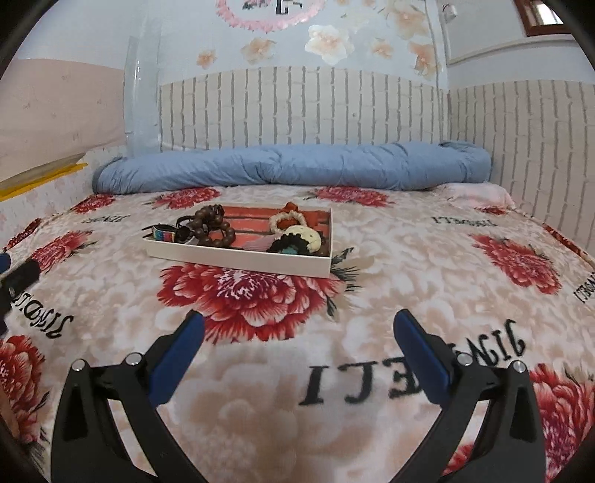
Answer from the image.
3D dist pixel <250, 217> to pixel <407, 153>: 726 mm.
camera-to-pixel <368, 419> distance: 134 mm.
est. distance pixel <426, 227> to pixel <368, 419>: 475 mm.
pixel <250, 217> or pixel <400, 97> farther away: Pixel <400, 97>.
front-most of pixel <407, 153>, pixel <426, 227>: Pixel <426, 227>.
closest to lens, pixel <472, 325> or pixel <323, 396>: Pixel <323, 396>.
